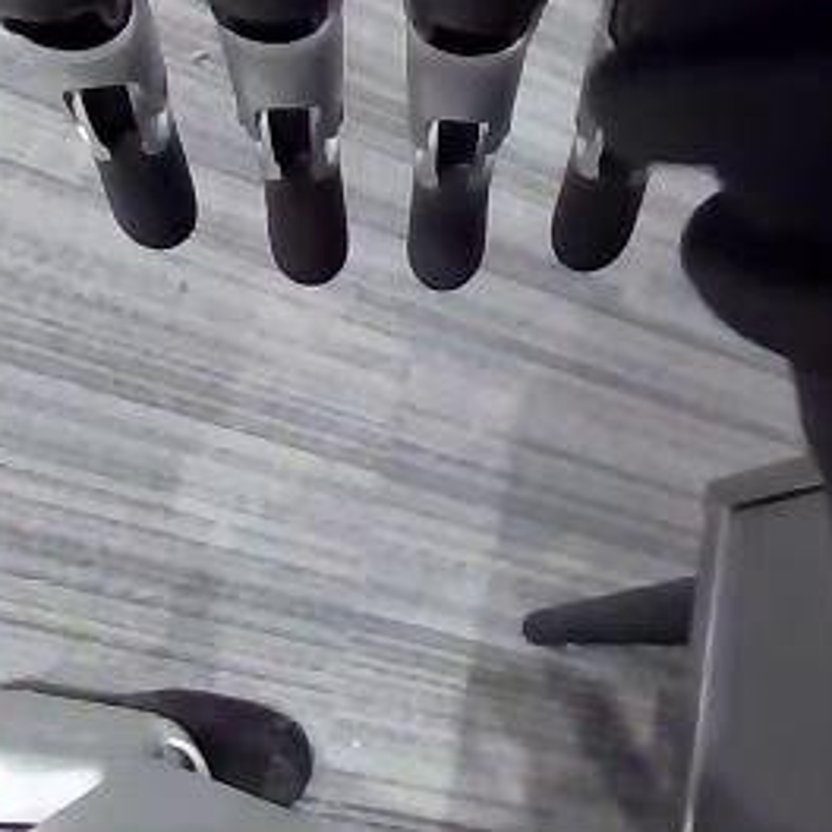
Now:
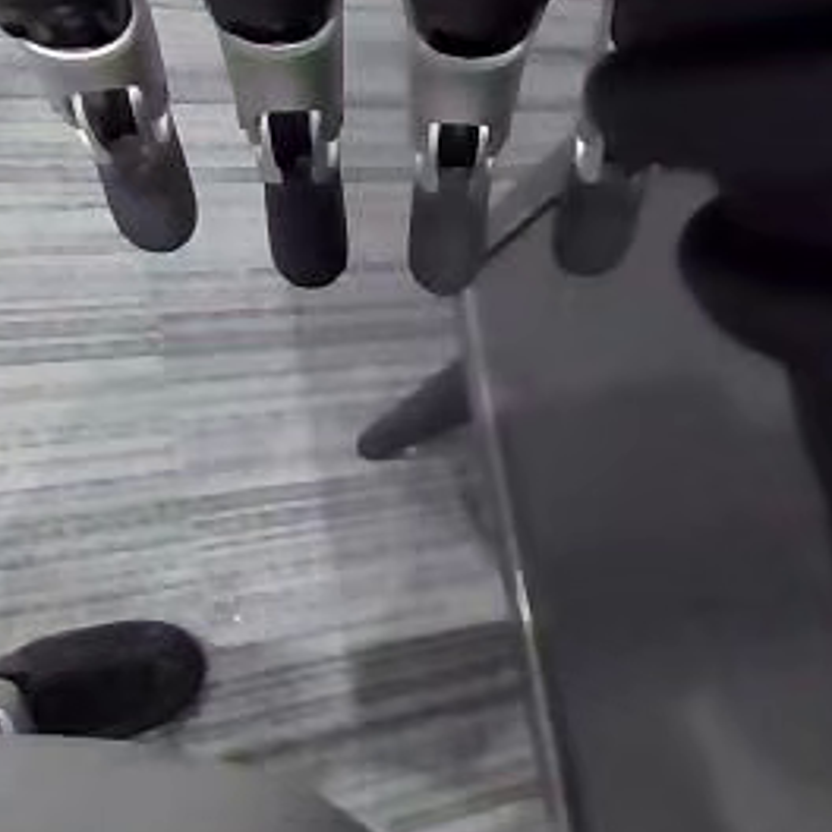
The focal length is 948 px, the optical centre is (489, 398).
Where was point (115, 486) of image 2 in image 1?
[295, 575]
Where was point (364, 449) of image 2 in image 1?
[528, 628]
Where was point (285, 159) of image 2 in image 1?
on the gripper
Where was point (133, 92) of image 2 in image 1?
on the gripper
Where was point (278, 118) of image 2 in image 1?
on the gripper
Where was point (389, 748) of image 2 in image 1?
out of view
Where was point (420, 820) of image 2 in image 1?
out of view
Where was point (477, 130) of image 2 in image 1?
on the gripper
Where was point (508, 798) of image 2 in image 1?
out of view
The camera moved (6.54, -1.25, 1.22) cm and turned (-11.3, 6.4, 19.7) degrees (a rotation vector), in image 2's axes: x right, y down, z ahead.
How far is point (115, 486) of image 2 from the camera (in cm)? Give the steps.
In image 1: (295, 575)
Lens distortion: small
Corrected for the turn = (295, 575) rotated by (11.3, -6.4, -19.7) degrees = (230, 465)
Shift in x = 230 − 115 = 115 px
Pixels from centre = 230 − 489 = -259 px
Depth = (focal length × move right − pixels from centre × move ahead) / shift = (948 × 6.54 − (-259) × 1.22) / 115 = (6199.92 − (-315.98)) / 115 = 6515.9 / 115 = 56.7 cm
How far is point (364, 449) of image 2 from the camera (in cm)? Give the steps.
In image 1: (528, 628)
Lens distortion: small
Corrected for the turn = (528, 628) rotated by (11.3, -6.4, -19.7) degrees = (466, 432)
Shift in x = 466 − 364 = 102 px
Pixels from centre = 466 − 489 = -23 px
Depth = (focal length × move right − pixels from centre × move ahead) / shift = (948 × 6.54 − (-23) × 1.22) / 102 = (6199.92 − (-28.06)) / 102 = 6227.98 / 102 = 61.1 cm
